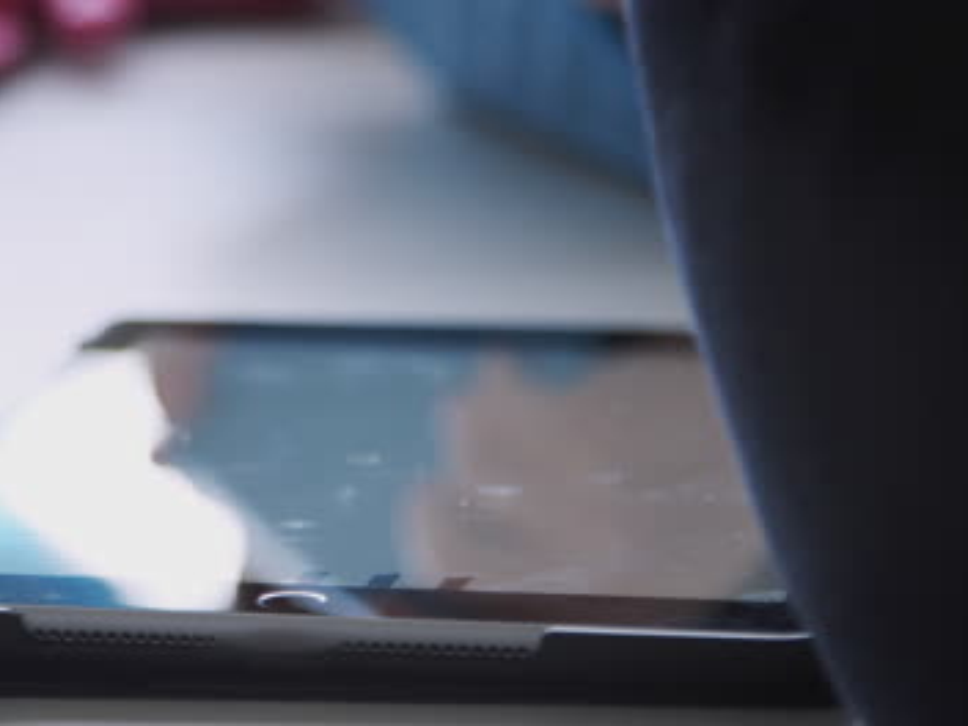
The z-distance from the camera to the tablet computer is 30.5 centimetres.
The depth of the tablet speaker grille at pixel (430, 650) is 27.5 centimetres.
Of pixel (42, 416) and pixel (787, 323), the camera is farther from pixel (42, 416).
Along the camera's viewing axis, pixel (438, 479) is 31.9 centimetres out.
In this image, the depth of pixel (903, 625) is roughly 22.5 centimetres.
